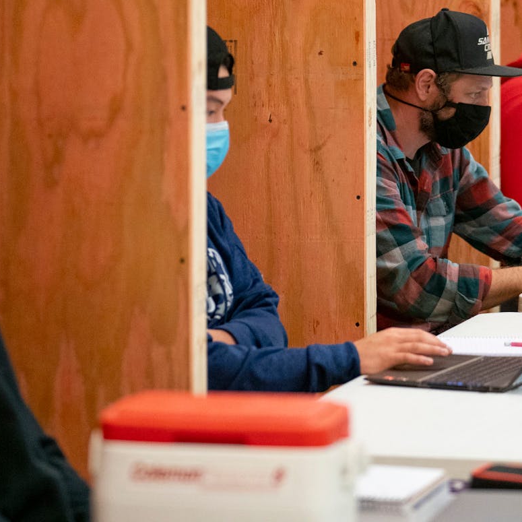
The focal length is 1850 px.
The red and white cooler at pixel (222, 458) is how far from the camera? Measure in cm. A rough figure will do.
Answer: 204 cm.
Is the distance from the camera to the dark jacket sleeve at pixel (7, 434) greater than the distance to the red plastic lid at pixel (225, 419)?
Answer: Yes.
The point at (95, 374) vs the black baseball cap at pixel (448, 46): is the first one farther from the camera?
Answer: No.
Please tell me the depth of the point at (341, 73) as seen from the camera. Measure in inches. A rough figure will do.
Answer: 144 in.
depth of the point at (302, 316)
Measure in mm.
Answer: 3782 mm.
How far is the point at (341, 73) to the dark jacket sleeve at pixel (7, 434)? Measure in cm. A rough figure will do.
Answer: 139 cm.
